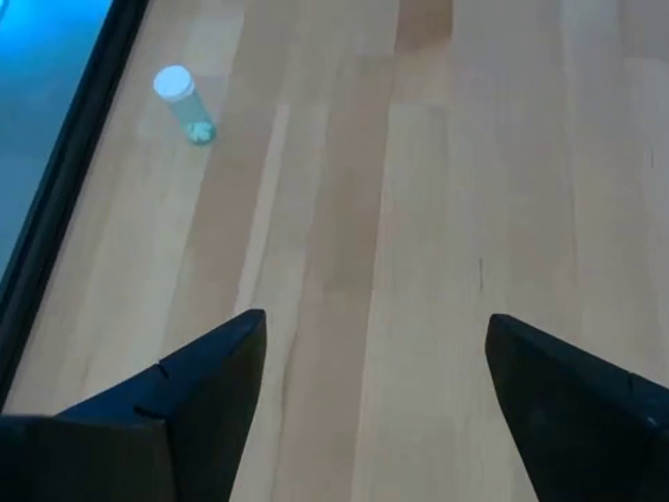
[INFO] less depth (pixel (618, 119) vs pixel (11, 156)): pixel (618, 119)
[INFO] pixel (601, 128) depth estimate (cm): 35
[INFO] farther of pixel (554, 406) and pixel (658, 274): pixel (658, 274)
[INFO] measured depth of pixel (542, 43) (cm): 38
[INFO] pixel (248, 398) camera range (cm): 9
